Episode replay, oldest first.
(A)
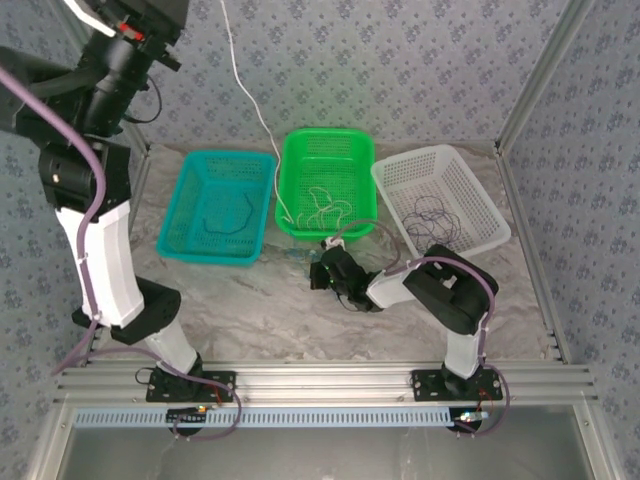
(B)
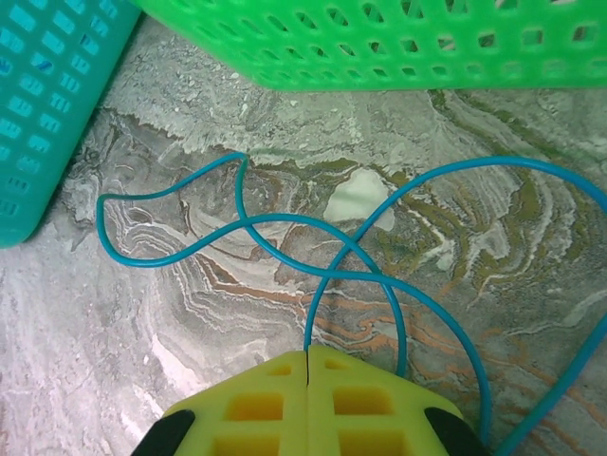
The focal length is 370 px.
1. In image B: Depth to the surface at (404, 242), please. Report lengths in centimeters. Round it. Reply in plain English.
Approximately 9 cm.
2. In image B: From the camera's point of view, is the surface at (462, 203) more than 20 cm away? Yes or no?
no
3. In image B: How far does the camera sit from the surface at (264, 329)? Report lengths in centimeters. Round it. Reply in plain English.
Approximately 10 cm.
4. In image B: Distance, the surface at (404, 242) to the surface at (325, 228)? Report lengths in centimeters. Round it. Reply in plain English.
Looks like 2 cm.
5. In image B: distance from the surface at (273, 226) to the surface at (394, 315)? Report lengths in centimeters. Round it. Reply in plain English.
Around 4 cm.
